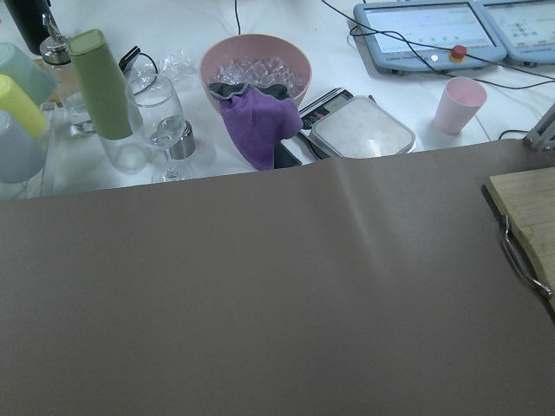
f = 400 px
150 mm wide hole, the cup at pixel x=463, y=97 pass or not yes
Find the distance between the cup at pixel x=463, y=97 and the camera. 745 mm
